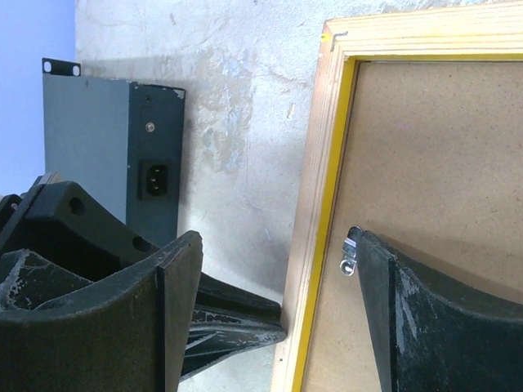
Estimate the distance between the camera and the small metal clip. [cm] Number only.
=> 16.3
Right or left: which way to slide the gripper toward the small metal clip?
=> right
